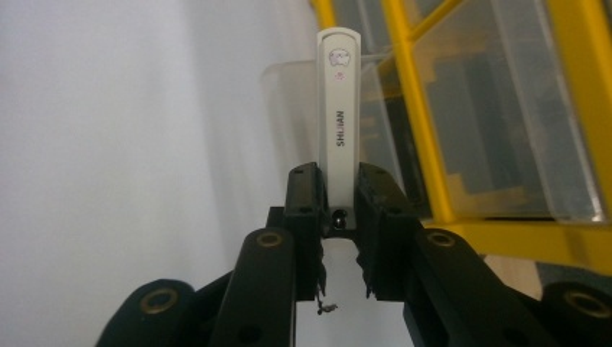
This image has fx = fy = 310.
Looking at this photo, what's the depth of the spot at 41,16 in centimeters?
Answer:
25.3 centimetres
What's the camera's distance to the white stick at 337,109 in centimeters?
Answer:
8.3 centimetres
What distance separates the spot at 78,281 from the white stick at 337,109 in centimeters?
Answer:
25.7 centimetres
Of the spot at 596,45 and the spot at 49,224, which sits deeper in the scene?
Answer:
the spot at 49,224
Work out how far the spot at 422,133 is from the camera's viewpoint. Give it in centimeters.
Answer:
19.8 centimetres
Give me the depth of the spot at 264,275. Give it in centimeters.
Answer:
6.1 centimetres
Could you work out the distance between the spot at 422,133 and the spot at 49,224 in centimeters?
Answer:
27.9 centimetres
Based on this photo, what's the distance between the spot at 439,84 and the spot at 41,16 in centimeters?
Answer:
31.0 centimetres
